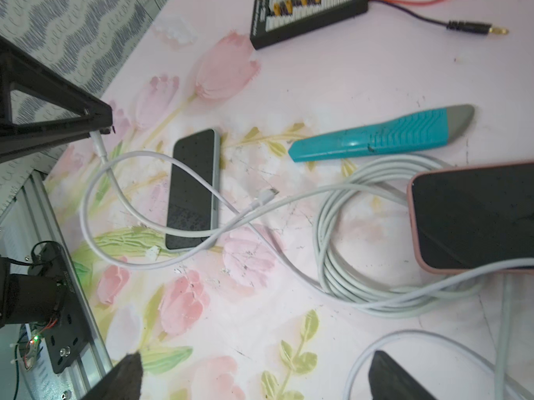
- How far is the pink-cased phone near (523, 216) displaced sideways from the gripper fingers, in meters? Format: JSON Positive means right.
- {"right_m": 0.192}
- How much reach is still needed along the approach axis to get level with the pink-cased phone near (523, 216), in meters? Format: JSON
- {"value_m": 0.107}
